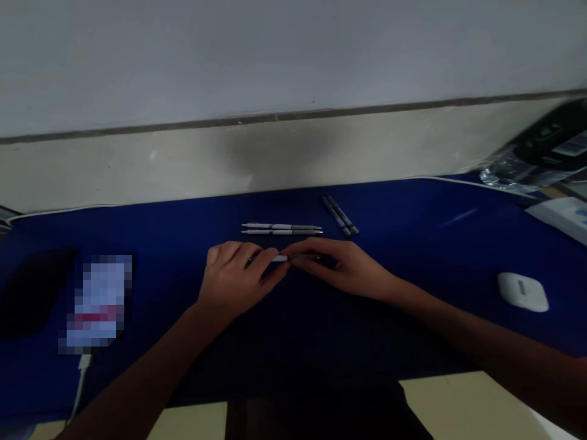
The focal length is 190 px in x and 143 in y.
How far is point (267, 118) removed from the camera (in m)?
0.275

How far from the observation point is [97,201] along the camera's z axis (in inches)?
13.60

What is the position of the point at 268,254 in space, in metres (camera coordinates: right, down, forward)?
(-0.032, 0.058, 0.243)

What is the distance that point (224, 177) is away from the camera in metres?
0.351

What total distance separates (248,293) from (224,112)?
317 millimetres

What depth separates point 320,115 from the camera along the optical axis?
28.6 cm

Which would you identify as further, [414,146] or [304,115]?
[414,146]

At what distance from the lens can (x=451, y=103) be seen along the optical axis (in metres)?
0.316

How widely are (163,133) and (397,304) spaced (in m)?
0.424

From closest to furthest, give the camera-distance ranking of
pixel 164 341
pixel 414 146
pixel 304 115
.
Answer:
pixel 164 341 < pixel 304 115 < pixel 414 146

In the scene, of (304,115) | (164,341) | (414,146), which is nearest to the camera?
(164,341)

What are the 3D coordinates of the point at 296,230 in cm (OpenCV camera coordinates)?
(0.4, 2.5, 34.9)

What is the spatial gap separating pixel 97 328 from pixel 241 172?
0.390m

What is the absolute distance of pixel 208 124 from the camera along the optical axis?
0.262 meters

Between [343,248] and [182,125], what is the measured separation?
0.312 metres

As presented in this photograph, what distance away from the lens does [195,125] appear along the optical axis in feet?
0.852

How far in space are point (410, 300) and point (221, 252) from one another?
8.83 inches

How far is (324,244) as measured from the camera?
9.56 inches

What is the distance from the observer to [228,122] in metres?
0.266

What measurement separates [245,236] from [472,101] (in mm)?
453

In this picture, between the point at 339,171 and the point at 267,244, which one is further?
the point at 339,171

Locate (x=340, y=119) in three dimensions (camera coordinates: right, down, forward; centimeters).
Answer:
(7.0, -20.2, 29.8)
